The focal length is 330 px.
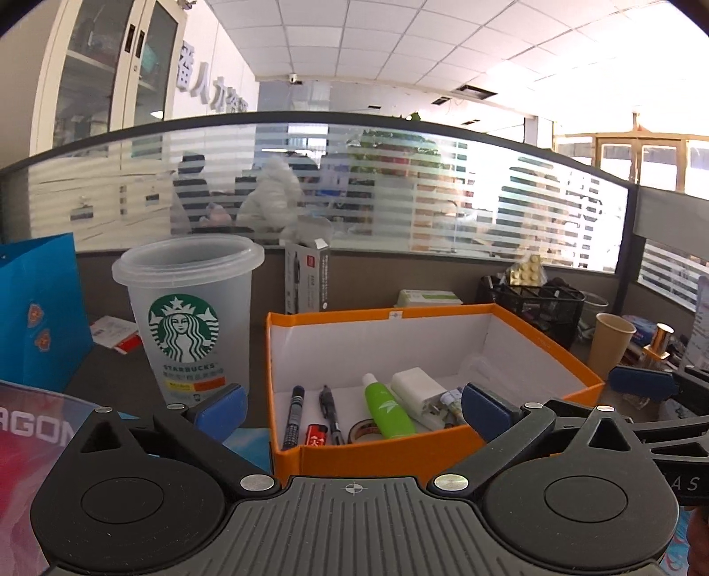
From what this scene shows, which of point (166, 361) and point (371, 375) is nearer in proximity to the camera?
point (166, 361)

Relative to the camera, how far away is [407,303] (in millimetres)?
512

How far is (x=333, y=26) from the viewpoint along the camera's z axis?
239.9cm

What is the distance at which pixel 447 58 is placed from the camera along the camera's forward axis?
2.97m

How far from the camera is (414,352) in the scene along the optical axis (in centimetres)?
39.6

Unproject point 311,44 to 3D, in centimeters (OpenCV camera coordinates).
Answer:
(-50.3, -295.1, 286.0)

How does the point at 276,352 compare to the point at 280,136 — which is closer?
the point at 276,352

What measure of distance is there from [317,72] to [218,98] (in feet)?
6.39

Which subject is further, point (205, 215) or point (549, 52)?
point (549, 52)

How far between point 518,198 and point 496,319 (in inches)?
10.17

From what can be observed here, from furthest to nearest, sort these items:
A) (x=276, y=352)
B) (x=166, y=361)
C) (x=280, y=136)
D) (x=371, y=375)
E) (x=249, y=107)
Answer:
1. (x=249, y=107)
2. (x=280, y=136)
3. (x=371, y=375)
4. (x=276, y=352)
5. (x=166, y=361)

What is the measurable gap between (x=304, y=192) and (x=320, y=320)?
240 millimetres

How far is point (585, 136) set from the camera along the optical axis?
3696mm

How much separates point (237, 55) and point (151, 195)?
12.186ft

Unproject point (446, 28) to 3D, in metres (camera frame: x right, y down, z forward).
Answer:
(0.856, -2.634, 2.227)

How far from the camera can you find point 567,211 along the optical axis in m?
0.53

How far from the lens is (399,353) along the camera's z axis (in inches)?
15.41

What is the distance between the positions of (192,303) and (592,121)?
559.2 centimetres

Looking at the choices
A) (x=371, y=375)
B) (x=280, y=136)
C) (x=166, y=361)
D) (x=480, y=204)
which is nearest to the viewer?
(x=166, y=361)

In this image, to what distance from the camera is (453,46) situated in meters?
2.62

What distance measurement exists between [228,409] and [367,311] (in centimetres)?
26.1

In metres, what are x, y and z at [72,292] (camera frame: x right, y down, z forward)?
(-0.419, -0.020, 0.356)

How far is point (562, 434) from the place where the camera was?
7.5 centimetres
